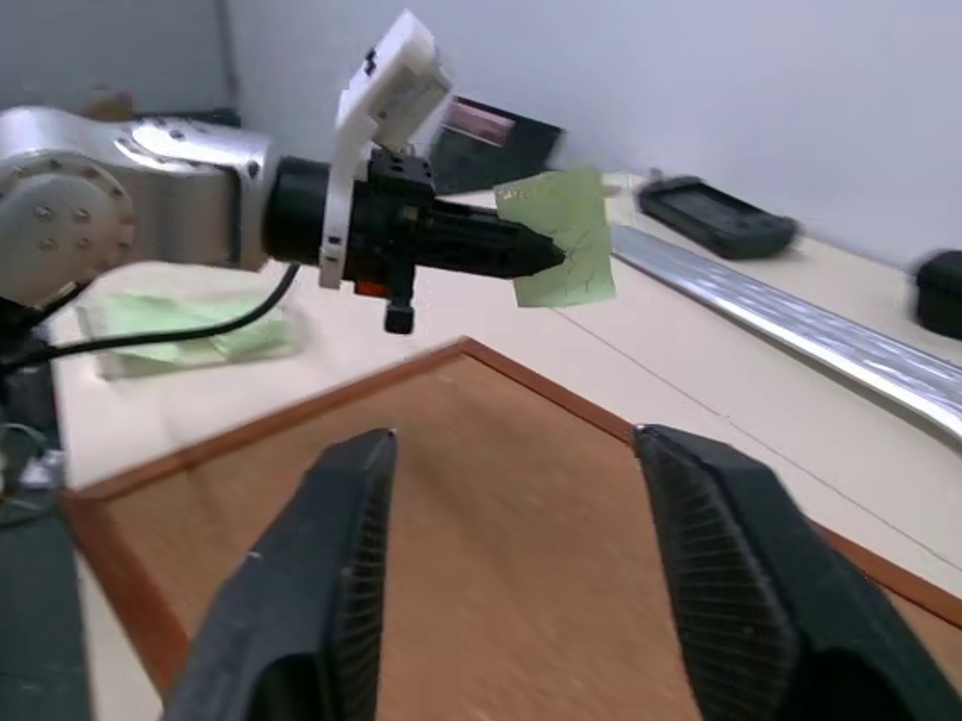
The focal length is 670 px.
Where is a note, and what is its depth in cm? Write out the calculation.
Pixel: (564, 238)
Endpoints: (548, 171), (563, 306)
Span in the image = √((563 − 548)² + (306 − 171)²) = 136 px
Real span ≈ 6.8 cm
Distance = focal length × real span ÷ span in the image = 670 × 6.8 ÷ 136 = 33.5 cm
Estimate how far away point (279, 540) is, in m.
0.07
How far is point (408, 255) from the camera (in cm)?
30.8
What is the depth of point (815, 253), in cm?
70.9
